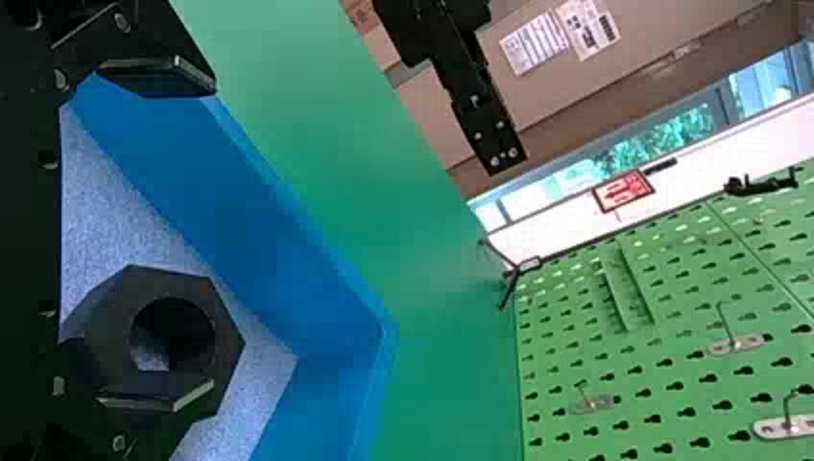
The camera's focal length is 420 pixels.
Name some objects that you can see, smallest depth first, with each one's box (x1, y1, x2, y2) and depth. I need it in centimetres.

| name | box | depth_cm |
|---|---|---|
| black hexagonal nut | [60, 265, 244, 419] | 26.2 |
| metal pegboard hook | [753, 388, 814, 440] | 55.2 |
| metal pegboard hook | [708, 302, 766, 355] | 67.8 |
| metal pegboard hook | [570, 380, 614, 415] | 73.9 |
| green pegboard | [516, 169, 814, 461] | 81.8 |
| red sign | [593, 171, 655, 213] | 136.6 |

